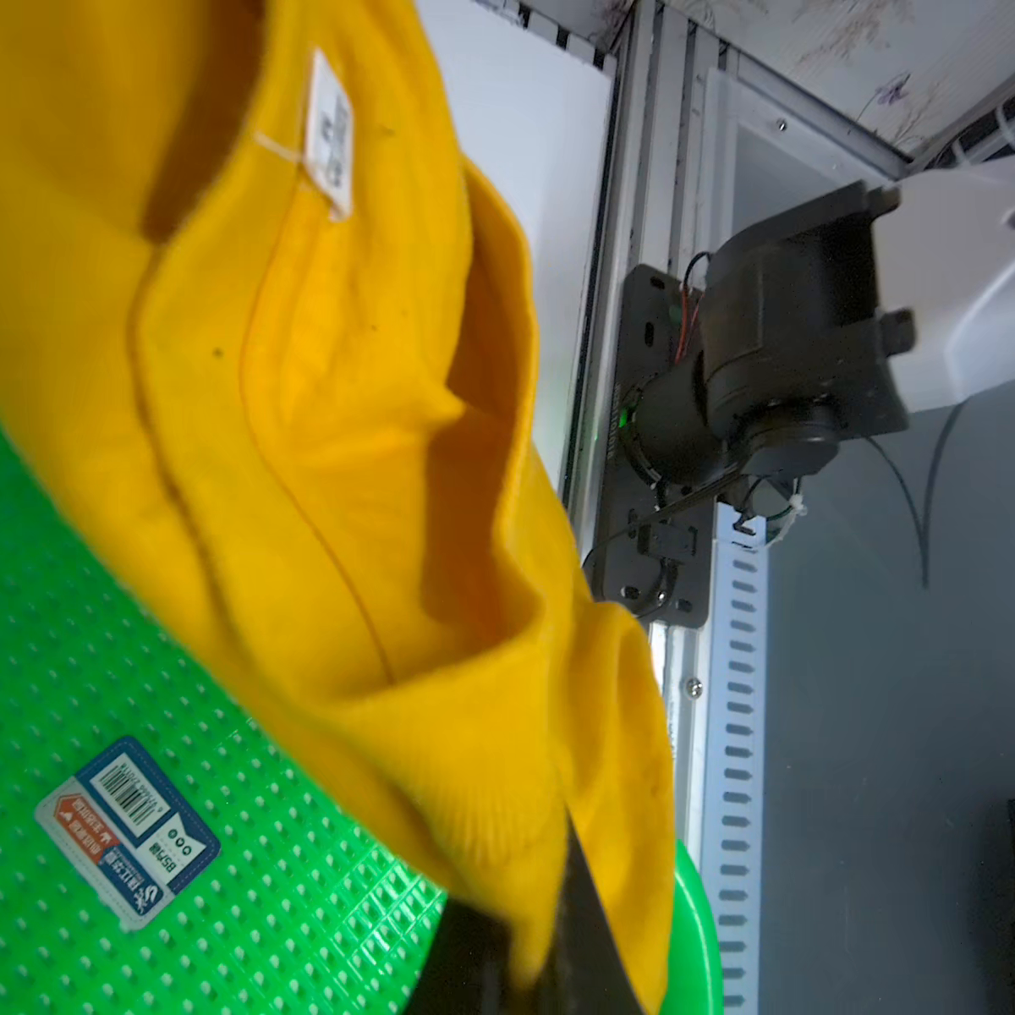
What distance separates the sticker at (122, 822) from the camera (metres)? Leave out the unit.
0.203
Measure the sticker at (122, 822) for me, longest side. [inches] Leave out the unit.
2.1
